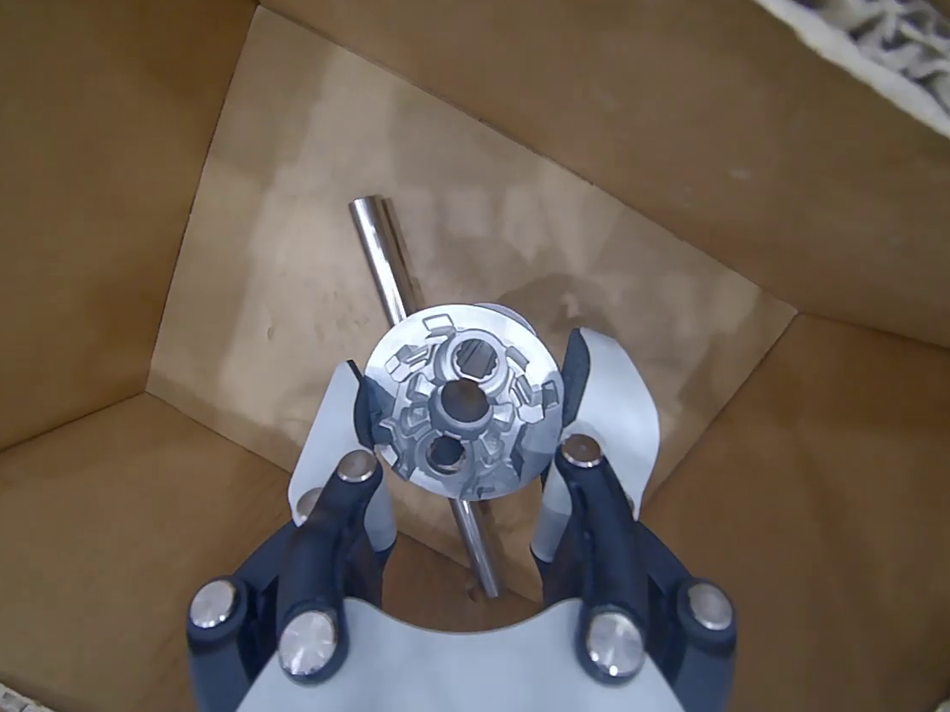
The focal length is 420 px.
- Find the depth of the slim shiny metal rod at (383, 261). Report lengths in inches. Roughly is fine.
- 7 inches
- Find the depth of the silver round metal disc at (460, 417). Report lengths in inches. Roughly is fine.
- 4 inches
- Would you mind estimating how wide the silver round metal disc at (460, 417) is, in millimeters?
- 46 millimeters
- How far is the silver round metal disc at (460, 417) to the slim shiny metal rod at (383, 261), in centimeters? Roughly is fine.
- 11 centimeters
